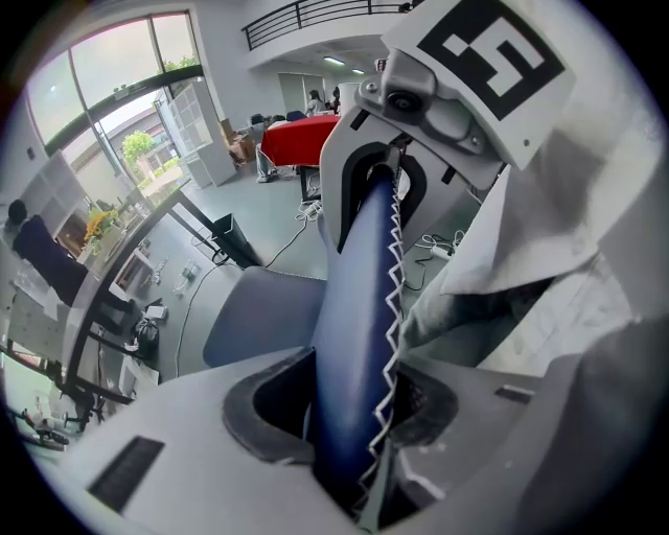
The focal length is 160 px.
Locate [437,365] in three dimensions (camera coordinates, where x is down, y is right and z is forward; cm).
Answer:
(4.7, 4.8, 6.1)

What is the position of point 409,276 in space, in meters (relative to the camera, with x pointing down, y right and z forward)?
(0.055, 0.475, 0.977)

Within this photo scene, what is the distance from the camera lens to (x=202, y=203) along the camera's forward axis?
2026 millimetres

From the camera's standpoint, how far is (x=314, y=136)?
2.732 feet

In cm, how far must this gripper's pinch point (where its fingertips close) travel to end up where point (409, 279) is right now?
97.3

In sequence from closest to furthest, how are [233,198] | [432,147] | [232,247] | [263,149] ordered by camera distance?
[432,147]
[232,247]
[263,149]
[233,198]

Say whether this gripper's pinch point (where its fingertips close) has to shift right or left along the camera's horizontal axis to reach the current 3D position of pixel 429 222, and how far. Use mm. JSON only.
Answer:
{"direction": "right", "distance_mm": 59}

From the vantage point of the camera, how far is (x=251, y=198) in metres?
1.796

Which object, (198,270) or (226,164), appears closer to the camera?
(198,270)

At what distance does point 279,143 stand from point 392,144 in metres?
1.304

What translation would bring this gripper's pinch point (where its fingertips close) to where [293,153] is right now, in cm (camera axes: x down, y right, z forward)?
(-90.3, -32.8, 87.9)

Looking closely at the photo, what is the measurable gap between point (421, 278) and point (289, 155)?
1.306m

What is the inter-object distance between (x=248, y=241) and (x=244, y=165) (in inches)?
107.44

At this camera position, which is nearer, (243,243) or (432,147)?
(432,147)

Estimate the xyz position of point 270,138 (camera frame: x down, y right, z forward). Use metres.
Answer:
(-0.991, -0.506, 0.948)

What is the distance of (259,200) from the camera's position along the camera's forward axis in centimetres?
173.0

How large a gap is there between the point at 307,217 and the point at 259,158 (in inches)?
62.94

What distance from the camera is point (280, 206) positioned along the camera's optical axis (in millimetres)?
1577

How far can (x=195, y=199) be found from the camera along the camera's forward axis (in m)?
2.192

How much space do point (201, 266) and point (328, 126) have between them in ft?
5.072

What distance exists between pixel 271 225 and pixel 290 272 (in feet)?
2.047

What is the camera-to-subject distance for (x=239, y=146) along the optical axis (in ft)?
8.565

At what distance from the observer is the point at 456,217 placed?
48.43 inches

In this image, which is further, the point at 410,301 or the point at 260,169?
the point at 260,169

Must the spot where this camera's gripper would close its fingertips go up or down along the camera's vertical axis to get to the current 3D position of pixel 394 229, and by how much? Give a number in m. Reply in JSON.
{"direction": "up", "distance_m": 0.076}

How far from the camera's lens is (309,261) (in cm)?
111.7

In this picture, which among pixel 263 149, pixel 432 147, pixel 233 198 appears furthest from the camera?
pixel 233 198
